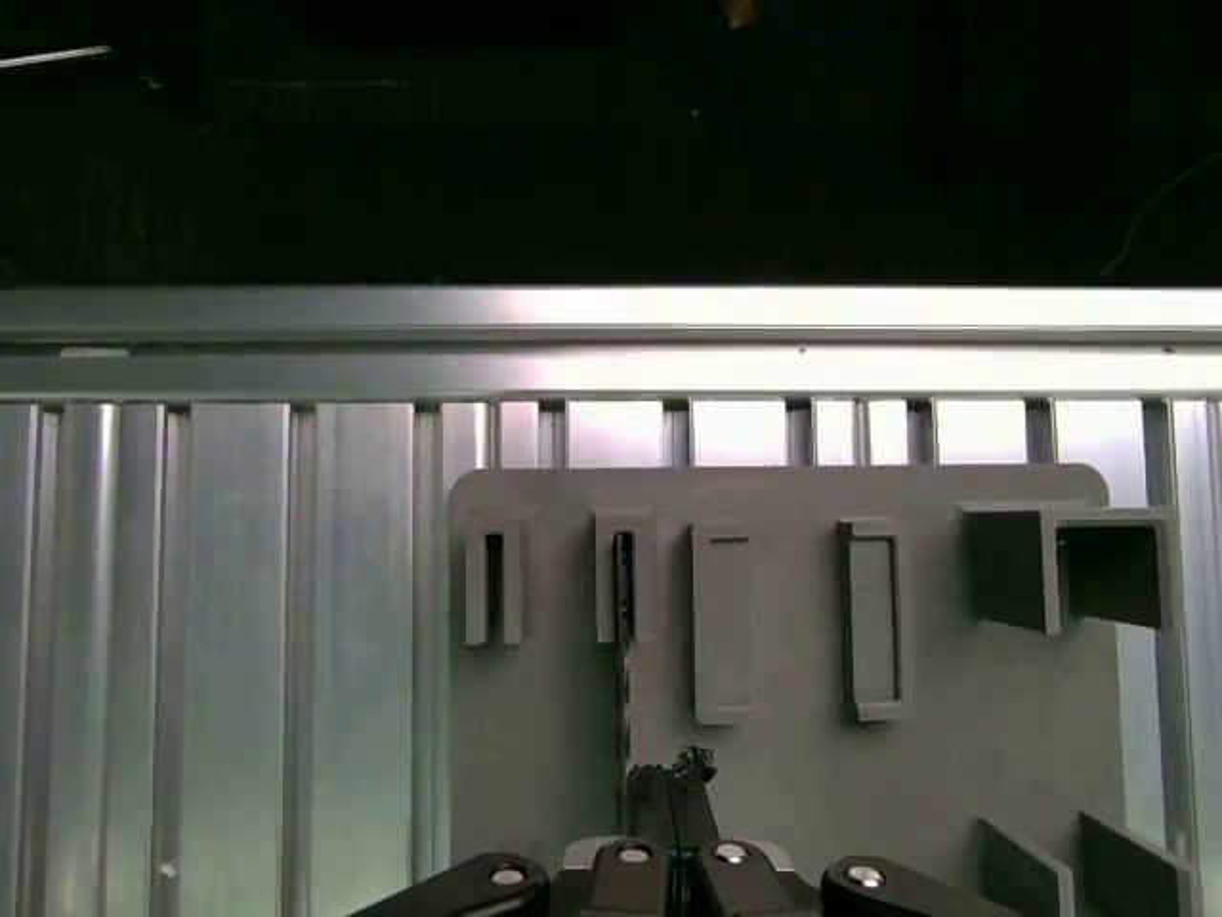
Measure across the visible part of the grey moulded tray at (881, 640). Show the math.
True size ≈ 20.7 cm
Edge pixels: (450, 697), (1117, 690)
Size in the image = √((1117 - 450)² + (697 - 690)²) = 667 px
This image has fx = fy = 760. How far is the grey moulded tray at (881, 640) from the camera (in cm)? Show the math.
Depth = focal length · true size / size in the image = 760 · 20.7 / 667 = 23.6 cm
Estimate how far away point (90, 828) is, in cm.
22.9
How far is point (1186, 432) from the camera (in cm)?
24.7
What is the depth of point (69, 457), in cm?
23.4
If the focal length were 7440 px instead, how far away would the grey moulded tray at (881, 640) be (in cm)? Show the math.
Depth = focal length · true size / size in the image = 7440 · 20.7 / 667 = 230.9 cm
